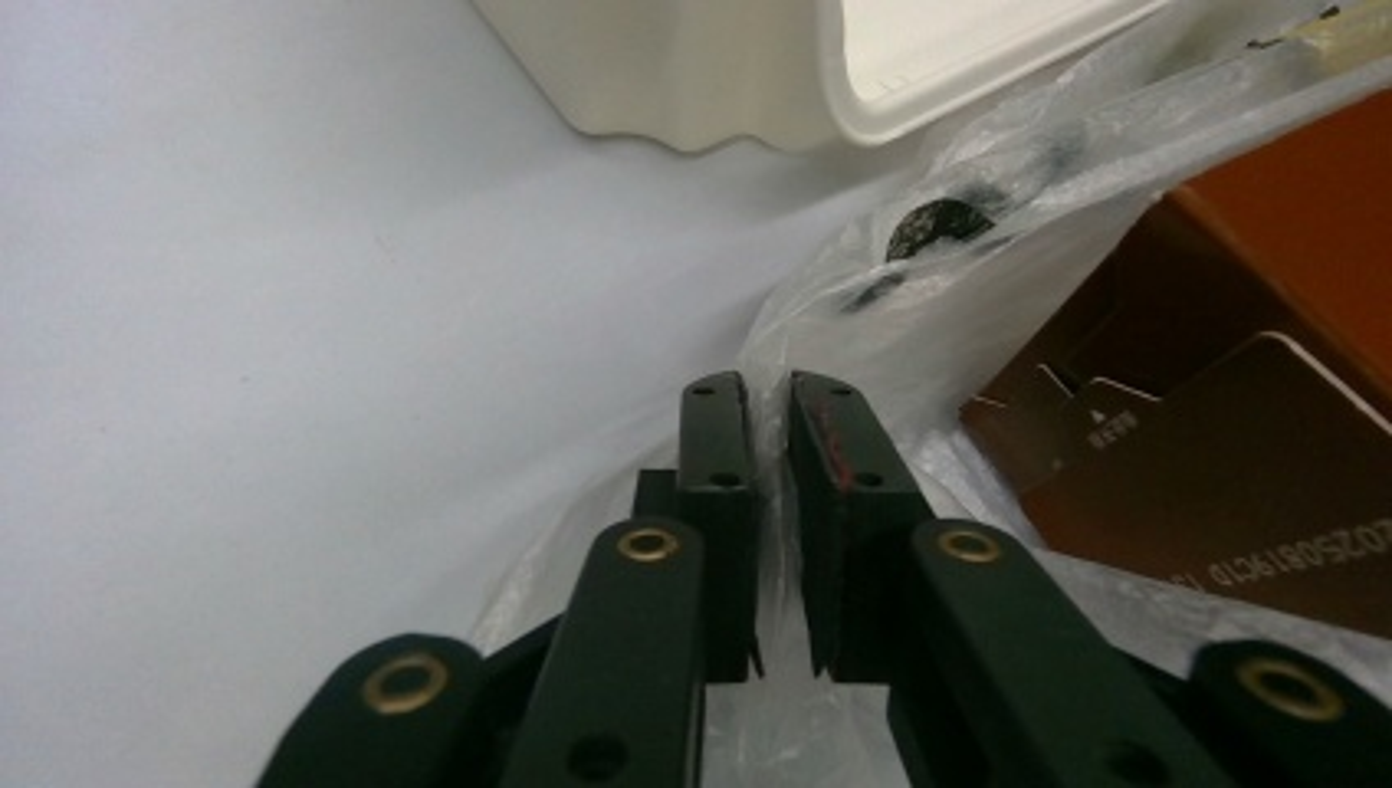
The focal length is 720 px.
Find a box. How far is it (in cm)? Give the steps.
Pixel: (1213, 444)
Endpoints: (1135, 570), (1340, 348)
Size in pixels = √((1340 − 1135)² + (570 − 348)²) = 302 px
True size ≈ 3.2 cm
Depth = focal length × true size ÷ size in pixels = 720 × 3.2 ÷ 302 = 7.6 cm
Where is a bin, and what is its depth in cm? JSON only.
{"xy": [707, 83], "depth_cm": 12.4}
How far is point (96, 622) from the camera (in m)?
0.100
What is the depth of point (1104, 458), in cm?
8.3
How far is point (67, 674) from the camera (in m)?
0.096
